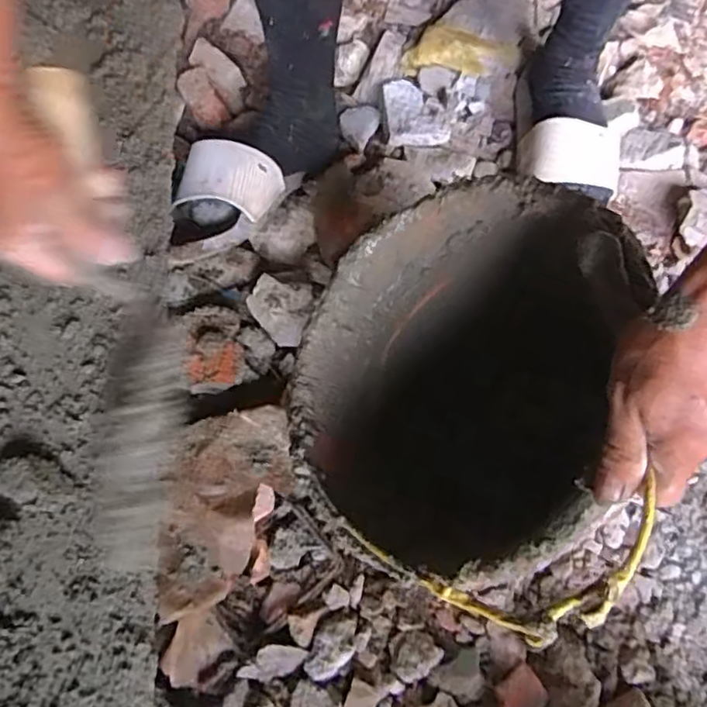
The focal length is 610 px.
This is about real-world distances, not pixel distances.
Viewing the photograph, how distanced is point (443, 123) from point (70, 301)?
478mm

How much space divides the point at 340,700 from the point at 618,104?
28.60 inches

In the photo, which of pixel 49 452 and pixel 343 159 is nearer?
pixel 49 452

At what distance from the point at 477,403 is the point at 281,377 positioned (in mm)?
212

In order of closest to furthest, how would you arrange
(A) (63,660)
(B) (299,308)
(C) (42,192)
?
(C) (42,192) → (A) (63,660) → (B) (299,308)

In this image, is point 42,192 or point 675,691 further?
point 675,691

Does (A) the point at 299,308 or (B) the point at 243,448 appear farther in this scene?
(A) the point at 299,308

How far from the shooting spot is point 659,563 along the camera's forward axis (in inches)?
22.41

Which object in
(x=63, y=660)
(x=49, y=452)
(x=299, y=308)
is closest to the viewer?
(x=63, y=660)

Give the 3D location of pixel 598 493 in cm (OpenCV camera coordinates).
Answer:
(12.8, 7.3, 32.0)

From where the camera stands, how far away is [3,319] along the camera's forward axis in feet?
1.868

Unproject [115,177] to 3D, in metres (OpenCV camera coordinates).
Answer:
(-0.152, -0.112, 0.390)

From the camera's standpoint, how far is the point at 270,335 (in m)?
0.658

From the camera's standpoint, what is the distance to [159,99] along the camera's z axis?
65.5 cm

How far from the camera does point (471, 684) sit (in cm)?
51.8

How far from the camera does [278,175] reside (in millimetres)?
651

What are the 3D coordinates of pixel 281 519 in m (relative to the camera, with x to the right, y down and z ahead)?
(-0.068, 0.157, 0.577)

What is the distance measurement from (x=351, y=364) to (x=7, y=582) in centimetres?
33.3

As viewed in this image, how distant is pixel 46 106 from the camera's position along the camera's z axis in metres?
0.373

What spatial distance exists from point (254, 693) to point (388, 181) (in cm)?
53.2

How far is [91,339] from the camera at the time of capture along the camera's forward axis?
22.35 inches

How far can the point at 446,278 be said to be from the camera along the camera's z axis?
1.748 feet

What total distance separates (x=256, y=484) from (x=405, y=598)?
172mm
